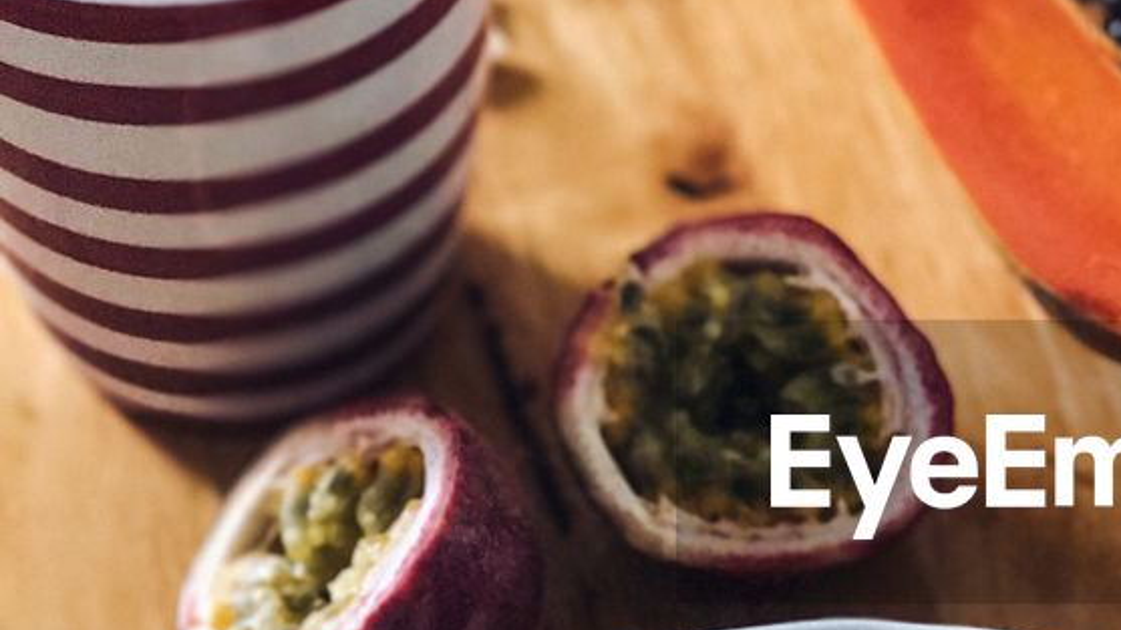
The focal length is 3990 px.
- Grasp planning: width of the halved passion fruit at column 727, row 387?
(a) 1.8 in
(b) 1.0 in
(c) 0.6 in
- a
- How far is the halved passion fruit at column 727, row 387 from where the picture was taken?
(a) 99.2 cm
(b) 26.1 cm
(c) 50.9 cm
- c
